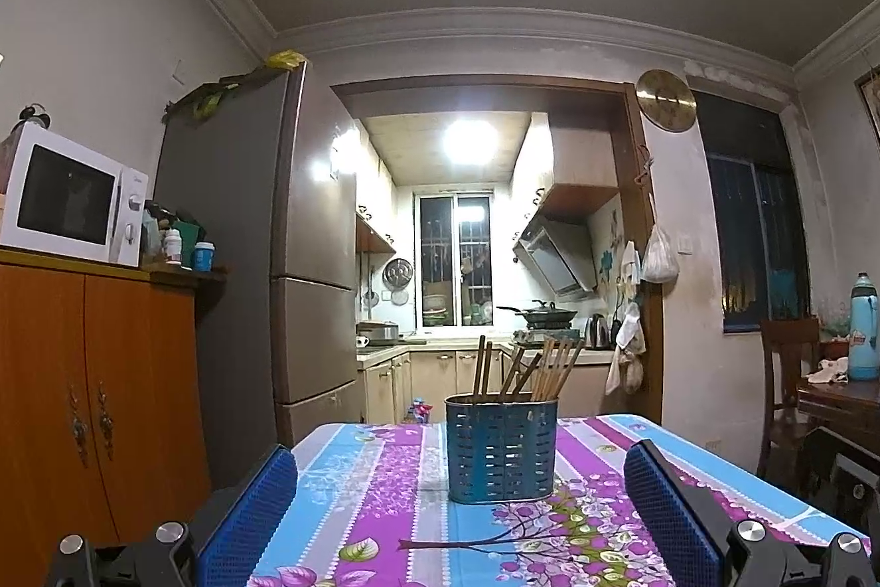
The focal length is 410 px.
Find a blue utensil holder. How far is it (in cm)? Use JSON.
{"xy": [499, 446], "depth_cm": 51.3}
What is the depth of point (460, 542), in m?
0.412
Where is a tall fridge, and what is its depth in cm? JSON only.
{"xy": [252, 173], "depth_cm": 104.7}
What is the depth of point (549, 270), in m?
3.032
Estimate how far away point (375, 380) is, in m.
2.164
